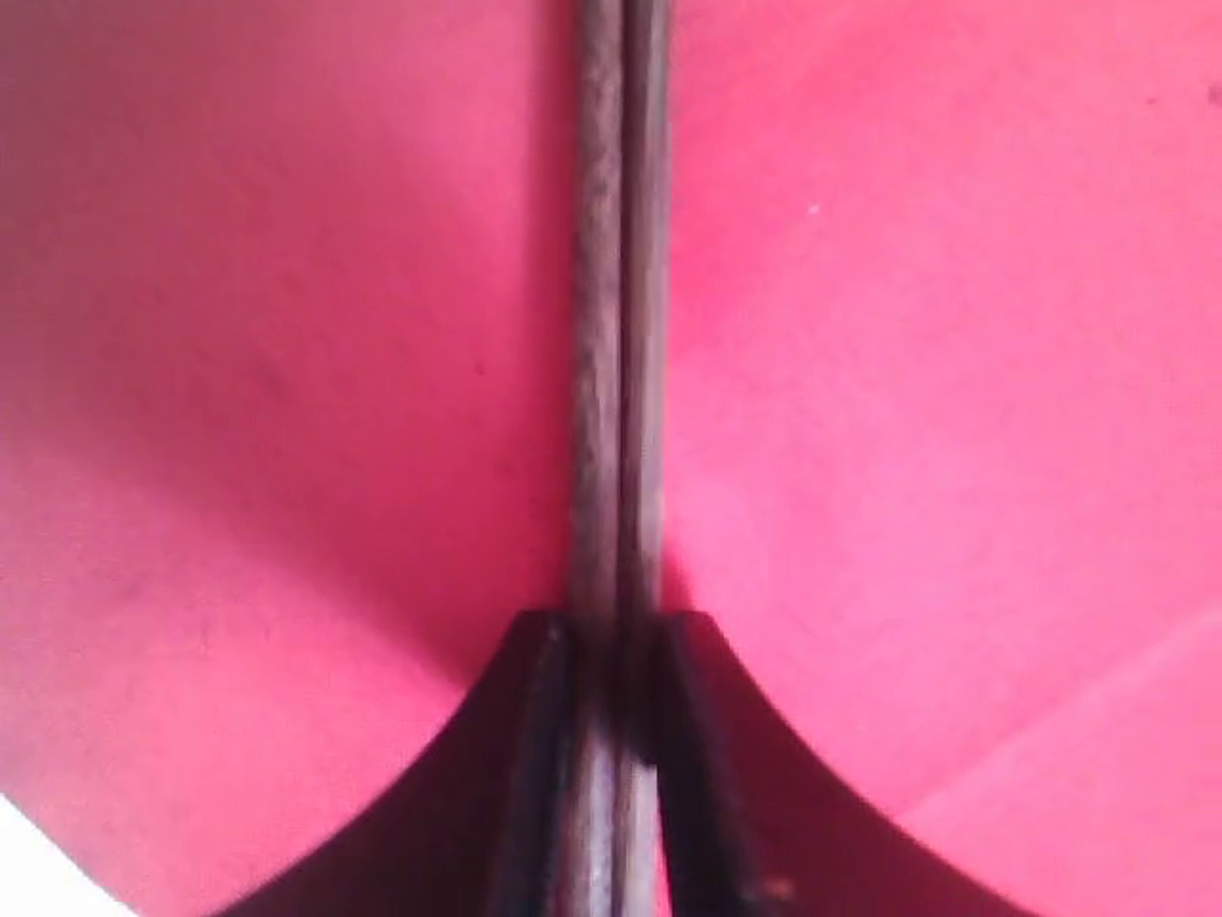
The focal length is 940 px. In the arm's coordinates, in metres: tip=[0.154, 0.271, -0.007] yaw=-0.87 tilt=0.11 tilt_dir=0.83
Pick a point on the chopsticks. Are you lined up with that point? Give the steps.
Chopsticks: at (621, 287)
Spot straight below the gripper: (603, 669)
Gap right in the image: about 0.002 m
Gap up in the image: about 0.048 m
Image right, in the arm's axes = (cos(yaw), sin(yaw)) = (cos(-0.87), sin(-0.87)) = (0.645, -0.764)
Image up, in the arm's axes = (-sin(yaw), cos(yaw)) = (0.764, 0.645)
Move = gap right * image right + gap up * image up = 0.002 * (0.645, -0.764) + 0.048 * (0.764, 0.645) = (0.038, 0.029) m
Goal = tip + move = (0.154, 0.271) + (0.038, 0.029) = (0.192, 0.300) m
Distance to move = sqrt(0.038^2 + 0.029^2) = 0.048 m
Lined up (within 0.02 m)? 0.048 >= 0.02, so no
